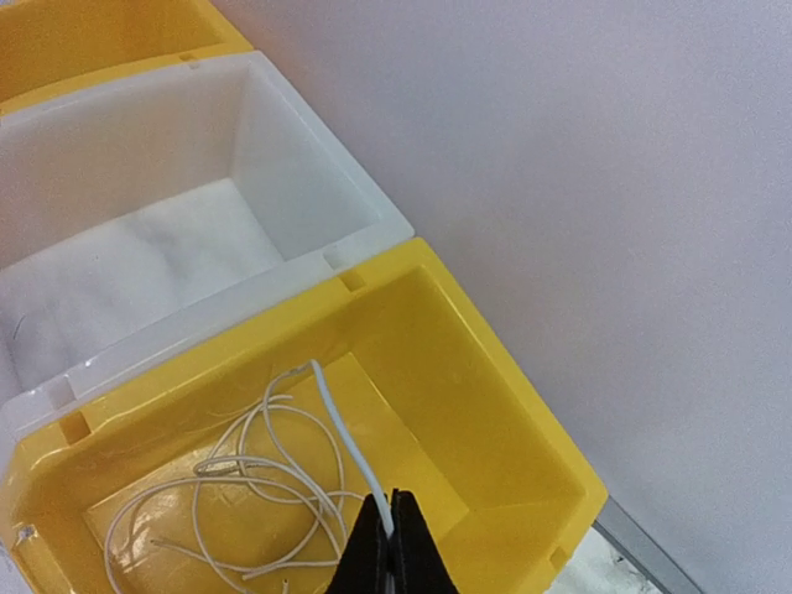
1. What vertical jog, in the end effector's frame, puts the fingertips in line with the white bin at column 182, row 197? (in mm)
Up 43 millimetres.
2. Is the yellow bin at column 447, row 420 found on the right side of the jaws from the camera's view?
Yes.
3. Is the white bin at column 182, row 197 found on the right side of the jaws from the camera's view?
No.
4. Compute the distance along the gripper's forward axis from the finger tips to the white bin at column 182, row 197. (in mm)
About 150 millimetres.
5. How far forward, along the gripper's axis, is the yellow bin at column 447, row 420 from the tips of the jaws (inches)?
About 2.6 inches.
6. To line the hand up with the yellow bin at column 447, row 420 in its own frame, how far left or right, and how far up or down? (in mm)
Right 24 millimetres / down 32 millimetres.
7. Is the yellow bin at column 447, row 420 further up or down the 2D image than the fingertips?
Up.
